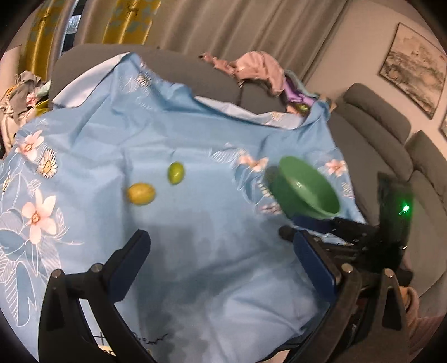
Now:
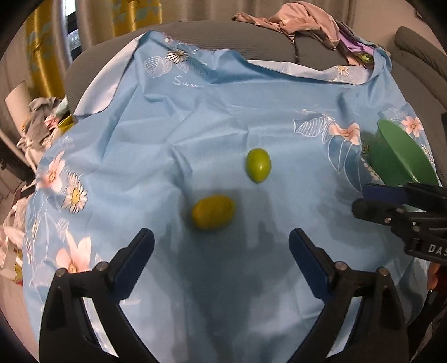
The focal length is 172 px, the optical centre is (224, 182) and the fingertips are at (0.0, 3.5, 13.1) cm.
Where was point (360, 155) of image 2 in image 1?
[259, 179]
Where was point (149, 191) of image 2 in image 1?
[103, 174]
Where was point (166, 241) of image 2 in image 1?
[108, 206]
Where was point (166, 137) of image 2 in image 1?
[120, 143]
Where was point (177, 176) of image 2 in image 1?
[123, 168]
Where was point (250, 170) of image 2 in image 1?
[169, 175]
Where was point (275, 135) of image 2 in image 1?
[194, 156]
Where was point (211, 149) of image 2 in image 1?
[148, 157]
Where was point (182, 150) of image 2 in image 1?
[129, 153]
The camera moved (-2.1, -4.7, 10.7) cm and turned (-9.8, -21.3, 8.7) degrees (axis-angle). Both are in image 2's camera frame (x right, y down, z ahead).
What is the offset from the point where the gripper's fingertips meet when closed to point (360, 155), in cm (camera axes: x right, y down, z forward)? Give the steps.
Same point in image 1: (259, 179)
Lens distortion: too large to triangulate
Estimated depth: about 21.0 cm
Right of the camera: about 22.0 cm
Down from the camera: about -4.4 cm
Offset = (right, down, depth) - fingertips = (22.0, -4.4, 21.0) - (0.0, 3.5, 13.1) = (22.0, -7.9, 7.9) cm
Would closing now pinch that exact spot? no
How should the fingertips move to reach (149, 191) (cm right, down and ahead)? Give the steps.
Same point in image 1: (103, 174)
Lens distortion: large, but it has little effect on this depth
Without the rotation = (103, 174) rotated by (9.8, 21.3, -8.7) degrees = (179, 159)
Parallax in y = 159 - 191 = -32 px
Pixels from centre = 159 - 182 = -23 px
Depth = (focal length * move down - pixels from centre * move ahead) / parallax = (172 * (-4.7) - (-23) * 10.7) / (-32) = (-808.4 - (-246.1)) / (-32) = -562.3 / (-32) = 17.6 cm
Right of the camera: about -8.2 cm
Down from the camera: about 0.9 cm
Offset = (right, down, depth) - fingertips = (-8.2, 0.9, 17.6) - (0.0, 3.5, 13.1) = (-8.2, -2.6, 4.5) cm
Would closing now pinch that exact spot? no
